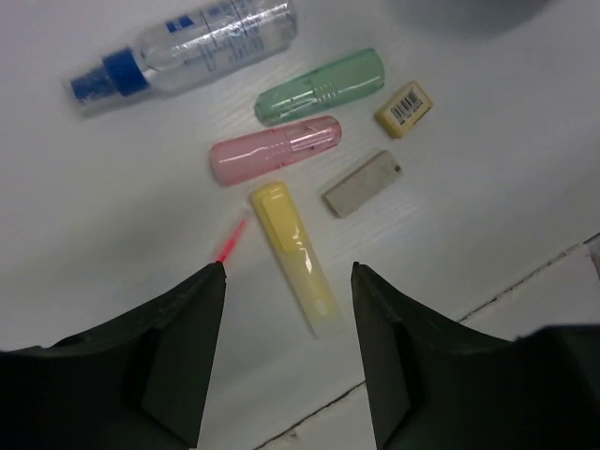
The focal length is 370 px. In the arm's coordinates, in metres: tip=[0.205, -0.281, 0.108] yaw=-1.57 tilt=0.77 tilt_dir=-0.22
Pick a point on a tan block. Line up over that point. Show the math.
Tan block: pixel (405, 108)
Where the gripper would land: (260, 234)
Offset right in the image ≈ 0.095 m
Offset up in the image ≈ 0.083 m
Image right, in the arm's axes = (cos(yaw), sin(yaw)) = (cos(-1.57), sin(-1.57)) = (0.001, -1.000)
Image up, in the arm's axes = (-sin(yaw), cos(yaw)) = (1.000, 0.001)
Move = offset right × image right + offset up × image up = 0.095 × (0.001, -1.000) + 0.083 × (1.000, 0.001) = (0.083, -0.095) m
Target = tip + move = (0.205, -0.281) + (0.083, -0.095) = (0.288, -0.376) m
Length of the move = √(0.083² + (-0.095)²) = 0.126 m
Lined up before the move (within 0.02 m)? 0.126 ≥ 0.02, so no
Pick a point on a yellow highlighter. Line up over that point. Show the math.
Yellow highlighter: pixel (292, 253)
Where the gripper would land: (260, 234)
Offset right in the image ≈ 0.020 m
Offset up in the image ≈ -0.012 m
Image right, in the arm's axes = (cos(yaw), sin(yaw)) = (cos(-1.57), sin(-1.57)) = (0.001, -1.000)
Image up, in the arm's axes = (-sin(yaw), cos(yaw)) = (1.000, 0.001)
Move = offset right × image right + offset up × image up = 0.020 × (0.001, -1.000) + (-0.012) × (1.000, 0.001) = (-0.012, -0.020) m
Target = tip + move = (0.205, -0.281) + (-0.012, -0.020) = (0.193, -0.301) m
Length of the move = √((-0.012)² + (-0.020)²) = 0.023 m
Lined up before the move (within 0.02 m)? 0.023 ≥ 0.02, so no
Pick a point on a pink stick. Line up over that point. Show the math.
Pink stick: pixel (275, 148)
Where the gripper would land: (260, 234)
Offset right in the image ≈ 0.009 m
Offset up in the image ≈ 0.056 m
Image right, in the arm's axes = (cos(yaw), sin(yaw)) = (cos(-1.57), sin(-1.57)) = (0.001, -1.000)
Image up, in the arm's axes = (-sin(yaw), cos(yaw)) = (1.000, 0.001)
Move = offset right × image right + offset up × image up = 0.009 × (0.001, -1.000) + 0.056 × (1.000, 0.001) = (0.056, -0.009) m
Target = tip + move = (0.205, -0.281) + (0.056, -0.009) = (0.261, -0.290) m
Length of the move = √(0.056² + (-0.009)²) = 0.057 m
Lined up before the move (within 0.02 m)? 0.057 ≥ 0.02, so no
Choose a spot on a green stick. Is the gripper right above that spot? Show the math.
Green stick: pixel (319, 86)
Where the gripper would land: (260, 234)
Offset right in the image ≈ 0.037 m
Offset up in the image ≈ 0.095 m
Image right, in the arm's axes = (cos(yaw), sin(yaw)) = (cos(-1.57), sin(-1.57)) = (0.001, -1.000)
Image up, in the arm's axes = (-sin(yaw), cos(yaw)) = (1.000, 0.001)
Move = offset right × image right + offset up × image up = 0.037 × (0.001, -1.000) + 0.095 × (1.000, 0.001) = (0.095, -0.037) m
Target = tip + move = (0.205, -0.281) + (0.095, -0.037) = (0.300, -0.318) m
Length of the move = √(0.095² + (-0.037)²) = 0.102 m
Lined up (within 0.02 m)? 0.102 ≥ 0.02, so no
